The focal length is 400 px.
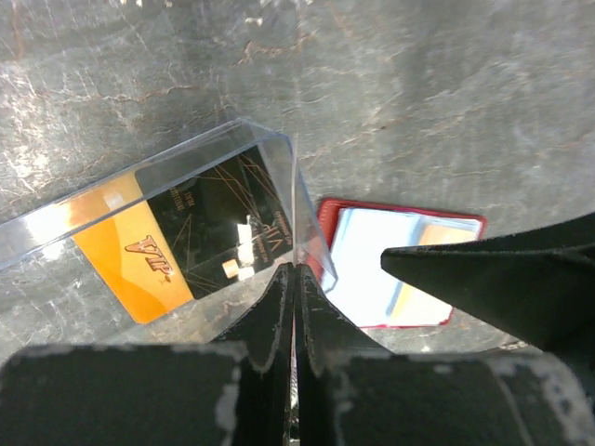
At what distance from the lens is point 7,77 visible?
18.5cm

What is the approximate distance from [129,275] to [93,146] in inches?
2.96

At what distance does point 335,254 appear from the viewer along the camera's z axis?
0.925 ft

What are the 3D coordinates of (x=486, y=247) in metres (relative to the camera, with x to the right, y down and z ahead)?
(0.072, 0.009, 0.152)

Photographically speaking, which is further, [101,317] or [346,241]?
[346,241]

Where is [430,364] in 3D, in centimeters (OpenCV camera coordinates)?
(1.1, 1.2, 3.3)

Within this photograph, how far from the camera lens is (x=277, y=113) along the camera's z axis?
24.0 centimetres

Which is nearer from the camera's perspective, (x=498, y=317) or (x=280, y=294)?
(x=280, y=294)

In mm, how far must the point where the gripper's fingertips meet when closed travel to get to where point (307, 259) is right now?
133

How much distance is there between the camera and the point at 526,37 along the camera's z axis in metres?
0.291

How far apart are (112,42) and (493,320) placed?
22.0cm

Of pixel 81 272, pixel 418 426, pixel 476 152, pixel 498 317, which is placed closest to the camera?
pixel 418 426

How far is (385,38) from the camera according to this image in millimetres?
250

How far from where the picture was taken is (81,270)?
0.228 metres

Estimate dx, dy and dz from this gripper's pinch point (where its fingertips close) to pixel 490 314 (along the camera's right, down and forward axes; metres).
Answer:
(0.085, 0.021, 0.024)

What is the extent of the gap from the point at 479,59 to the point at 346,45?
0.107 meters

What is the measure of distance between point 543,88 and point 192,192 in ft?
0.929

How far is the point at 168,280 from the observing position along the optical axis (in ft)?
0.792

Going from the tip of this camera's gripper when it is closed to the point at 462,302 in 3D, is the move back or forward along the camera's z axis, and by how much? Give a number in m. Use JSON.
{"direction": "forward", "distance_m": 0.028}

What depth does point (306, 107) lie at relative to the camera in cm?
24.5

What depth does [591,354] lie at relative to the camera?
0.134m

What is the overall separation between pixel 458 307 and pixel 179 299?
0.528 ft

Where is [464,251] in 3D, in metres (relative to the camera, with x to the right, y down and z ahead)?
(0.065, 0.011, 0.156)

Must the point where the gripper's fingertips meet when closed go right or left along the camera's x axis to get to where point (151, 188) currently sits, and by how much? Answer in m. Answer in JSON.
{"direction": "left", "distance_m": 0.078}

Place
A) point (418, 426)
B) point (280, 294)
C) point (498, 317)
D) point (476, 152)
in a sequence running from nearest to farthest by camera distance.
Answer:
point (418, 426), point (280, 294), point (498, 317), point (476, 152)

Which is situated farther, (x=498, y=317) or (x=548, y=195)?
(x=548, y=195)

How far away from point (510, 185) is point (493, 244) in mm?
220
